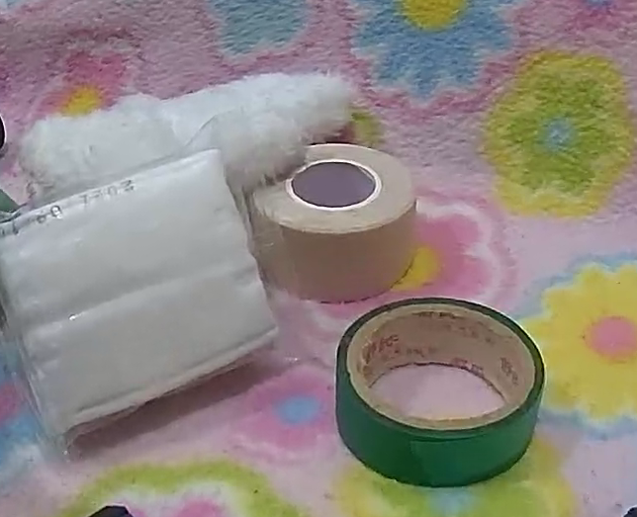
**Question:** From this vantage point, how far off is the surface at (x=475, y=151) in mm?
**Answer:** about 246 millimeters

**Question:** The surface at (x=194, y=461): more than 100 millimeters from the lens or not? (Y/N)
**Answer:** Y

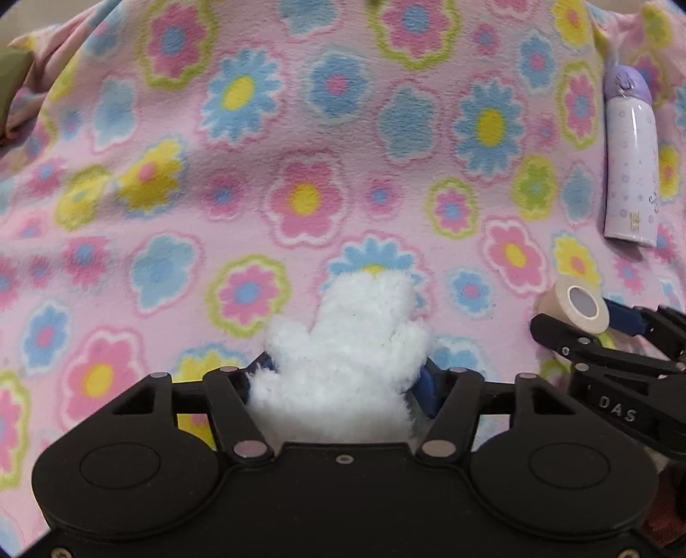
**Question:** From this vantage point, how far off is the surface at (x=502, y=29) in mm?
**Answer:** about 167 millimeters

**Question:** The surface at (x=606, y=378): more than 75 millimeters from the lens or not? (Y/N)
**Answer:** Y

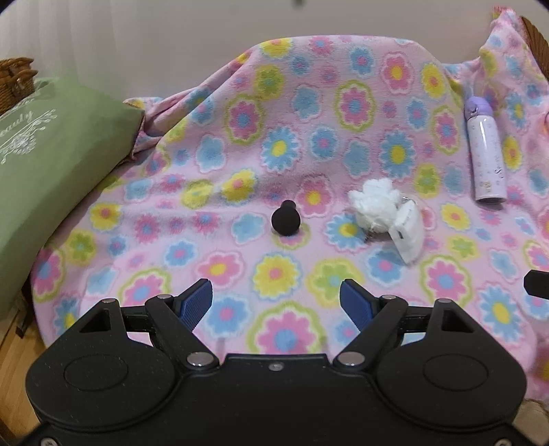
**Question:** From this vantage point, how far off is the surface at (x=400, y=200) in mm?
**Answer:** about 317 millimeters

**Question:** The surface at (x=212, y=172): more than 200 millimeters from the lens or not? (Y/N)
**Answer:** Y

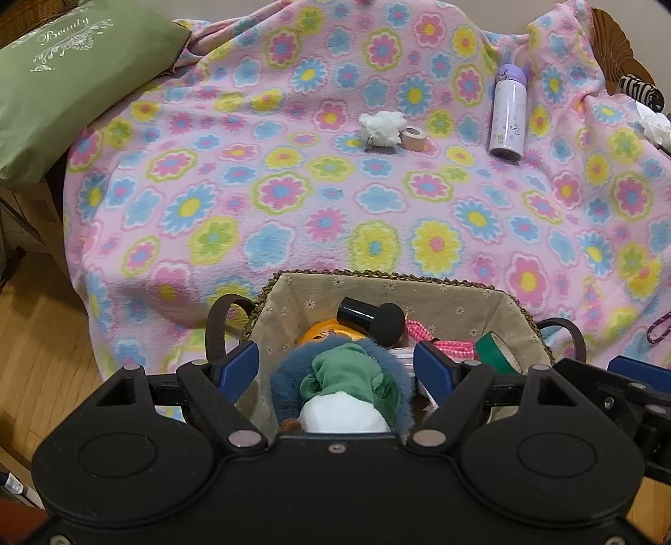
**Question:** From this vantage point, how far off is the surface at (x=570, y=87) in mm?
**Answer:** about 377 millimeters

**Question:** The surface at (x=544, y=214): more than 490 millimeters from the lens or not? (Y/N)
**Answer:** N

